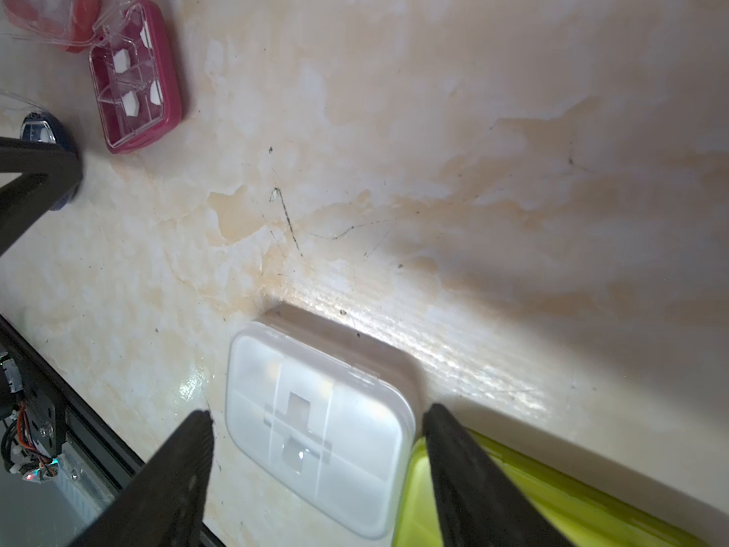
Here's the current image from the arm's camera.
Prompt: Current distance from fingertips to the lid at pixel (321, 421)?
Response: 6.5 cm

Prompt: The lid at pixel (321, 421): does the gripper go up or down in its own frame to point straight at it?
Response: down

